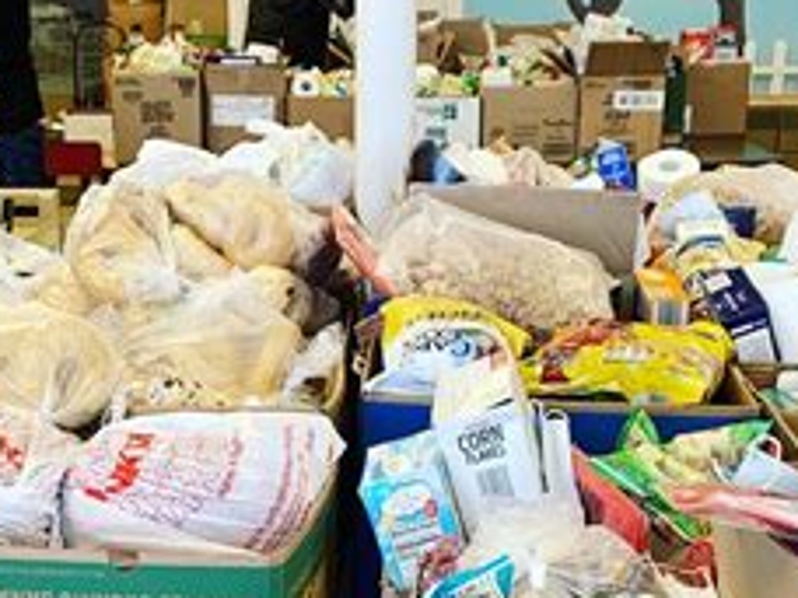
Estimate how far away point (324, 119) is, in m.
4.422
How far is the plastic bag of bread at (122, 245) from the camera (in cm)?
190.3
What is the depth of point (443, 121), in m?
4.012
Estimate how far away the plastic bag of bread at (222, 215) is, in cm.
204.5
